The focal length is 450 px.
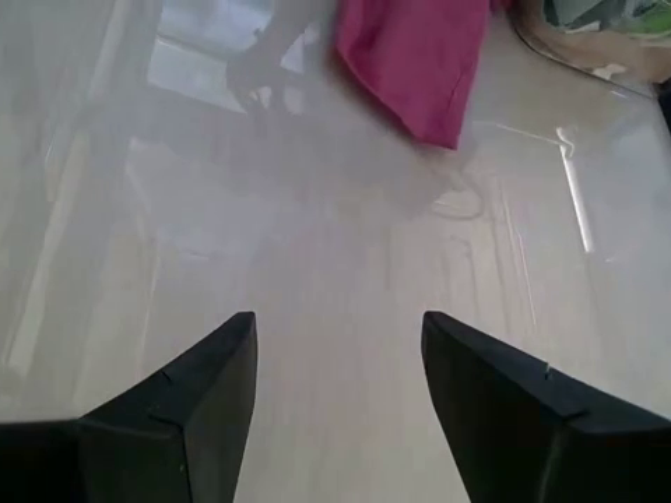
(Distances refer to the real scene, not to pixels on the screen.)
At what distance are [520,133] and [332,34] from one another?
0.173m

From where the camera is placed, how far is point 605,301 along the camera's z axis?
1.137 ft

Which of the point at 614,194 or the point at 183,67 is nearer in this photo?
the point at 183,67

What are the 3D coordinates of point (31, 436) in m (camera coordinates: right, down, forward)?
(-0.023, 0.014, 0.033)

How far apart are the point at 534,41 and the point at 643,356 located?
0.287 metres

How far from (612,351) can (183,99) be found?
1.062 feet

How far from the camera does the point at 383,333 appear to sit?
0.236m

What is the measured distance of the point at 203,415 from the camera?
0.207 feet

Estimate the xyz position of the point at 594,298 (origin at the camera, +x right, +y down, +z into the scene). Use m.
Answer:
(0.187, 0.034, 0.341)

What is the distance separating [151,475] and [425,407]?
20.4 centimetres

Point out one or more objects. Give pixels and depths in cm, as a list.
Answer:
- magenta towel (414, 63): 30.8 cm

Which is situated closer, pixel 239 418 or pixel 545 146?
pixel 239 418

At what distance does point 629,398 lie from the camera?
318 mm

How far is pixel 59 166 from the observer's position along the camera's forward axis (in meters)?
0.184

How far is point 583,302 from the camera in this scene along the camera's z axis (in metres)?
0.331

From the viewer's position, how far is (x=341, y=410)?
20.9 centimetres

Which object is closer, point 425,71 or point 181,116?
point 181,116

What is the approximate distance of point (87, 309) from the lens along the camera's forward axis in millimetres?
170
